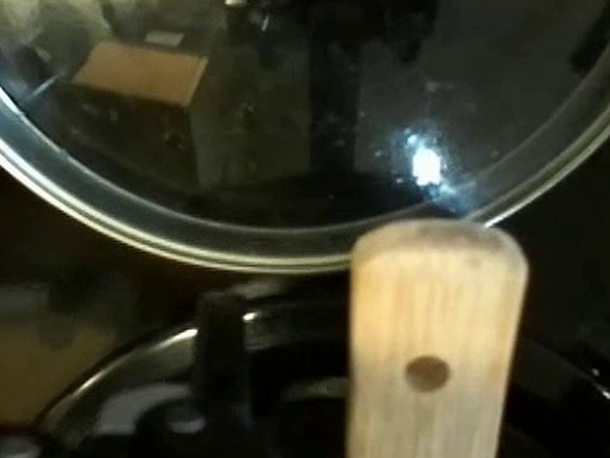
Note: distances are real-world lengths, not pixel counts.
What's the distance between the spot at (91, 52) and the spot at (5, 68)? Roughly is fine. 1 in.
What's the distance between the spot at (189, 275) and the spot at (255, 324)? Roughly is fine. 1 in.
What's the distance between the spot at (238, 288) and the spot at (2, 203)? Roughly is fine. 3 in.
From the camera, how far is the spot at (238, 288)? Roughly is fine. 12 in.
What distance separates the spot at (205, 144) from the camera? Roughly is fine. 12 in.
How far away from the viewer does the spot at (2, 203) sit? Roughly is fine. 12 in.
